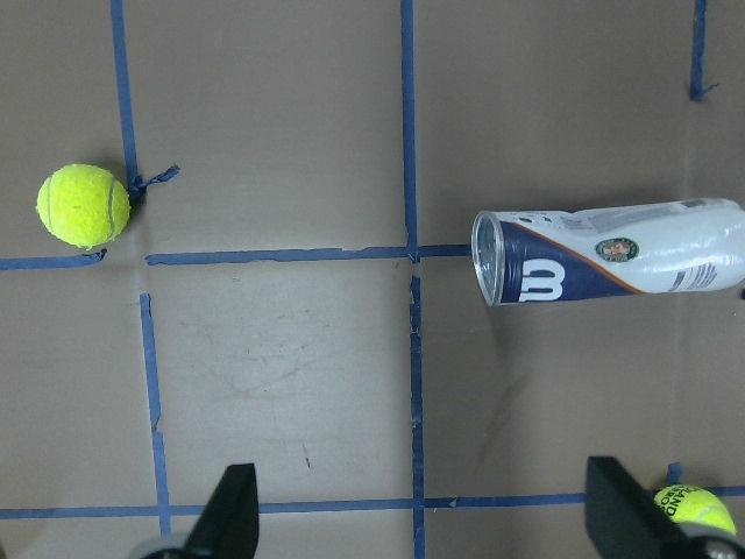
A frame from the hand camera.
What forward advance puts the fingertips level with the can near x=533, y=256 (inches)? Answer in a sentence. The forward distance from the fingertips along the gripper's axis to the can is 9.3 in.
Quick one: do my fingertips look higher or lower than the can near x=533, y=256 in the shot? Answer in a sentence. In the shot, the fingertips appear lower than the can near x=533, y=256.
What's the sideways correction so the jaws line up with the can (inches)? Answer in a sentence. The lateral offset of the can from the gripper fingertips is 4.0 in to the right.
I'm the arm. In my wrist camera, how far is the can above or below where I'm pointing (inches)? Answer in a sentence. In the gripper's frame, the can's up/down displacement from the approach line is 2.0 in up.
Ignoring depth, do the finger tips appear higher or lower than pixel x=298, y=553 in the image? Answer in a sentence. In the image, the finger tips appear higher than pixel x=298, y=553.
